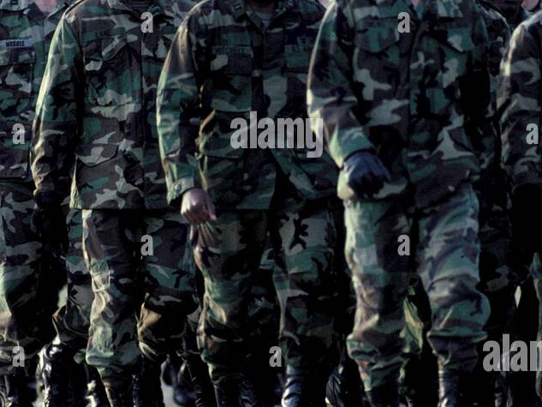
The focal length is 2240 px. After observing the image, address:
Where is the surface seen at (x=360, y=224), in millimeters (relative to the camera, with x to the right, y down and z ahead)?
(423, 97, 10626)

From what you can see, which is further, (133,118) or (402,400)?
(402,400)

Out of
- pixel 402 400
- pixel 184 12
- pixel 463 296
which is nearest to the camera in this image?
pixel 463 296

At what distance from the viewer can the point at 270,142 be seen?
37.5 feet

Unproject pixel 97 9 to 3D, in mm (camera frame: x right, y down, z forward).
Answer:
(-919, -1024, 11834)

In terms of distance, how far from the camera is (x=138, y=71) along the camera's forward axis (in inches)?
465

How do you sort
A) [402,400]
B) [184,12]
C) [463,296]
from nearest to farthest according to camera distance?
[463,296] → [184,12] → [402,400]

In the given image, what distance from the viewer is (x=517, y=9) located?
13.2 meters

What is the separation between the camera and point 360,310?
35.0 ft

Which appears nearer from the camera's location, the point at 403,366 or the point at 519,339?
the point at 403,366

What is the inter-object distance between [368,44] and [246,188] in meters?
1.14

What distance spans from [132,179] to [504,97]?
6.54ft

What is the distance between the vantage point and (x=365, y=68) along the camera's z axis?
35.2 ft

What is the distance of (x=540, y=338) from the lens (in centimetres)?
1109

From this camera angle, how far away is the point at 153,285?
1173 cm

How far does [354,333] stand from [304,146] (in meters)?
1.20

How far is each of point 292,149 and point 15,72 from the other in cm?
217

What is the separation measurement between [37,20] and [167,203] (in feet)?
6.11

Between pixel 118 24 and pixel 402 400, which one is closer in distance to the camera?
pixel 118 24

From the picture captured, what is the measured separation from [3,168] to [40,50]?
0.72m

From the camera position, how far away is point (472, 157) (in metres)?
10.7

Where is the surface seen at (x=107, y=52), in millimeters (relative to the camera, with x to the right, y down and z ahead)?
(-862, -794, 11790)

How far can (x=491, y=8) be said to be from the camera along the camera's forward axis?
12586mm
